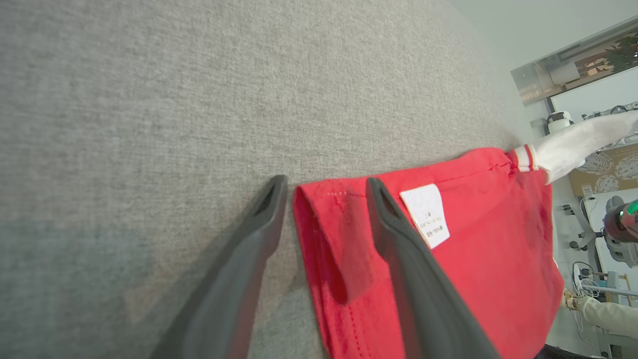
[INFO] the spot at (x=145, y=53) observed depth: 3.1 inches
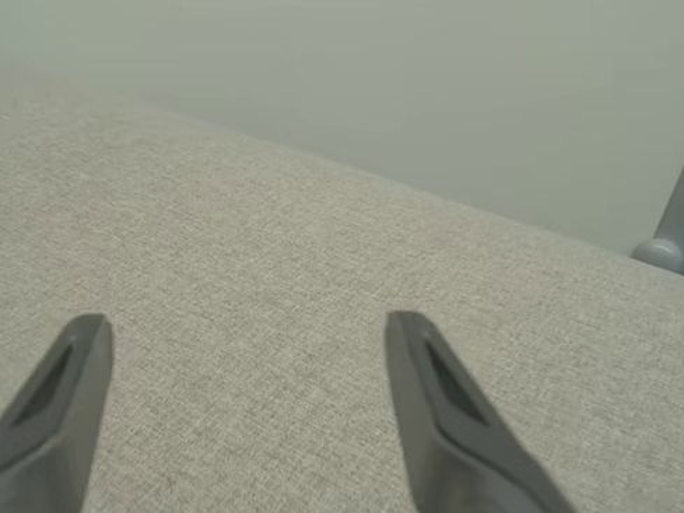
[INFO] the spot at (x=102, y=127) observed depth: 15.3 inches
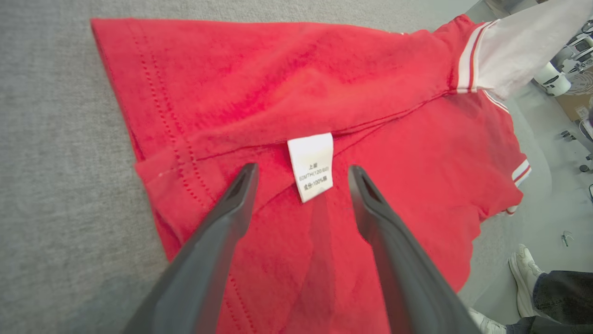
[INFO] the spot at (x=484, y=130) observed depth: 10.0 inches
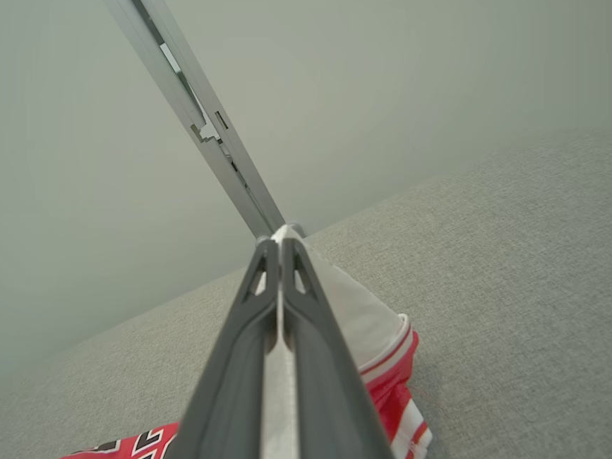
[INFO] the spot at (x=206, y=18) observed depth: 19.7 inches
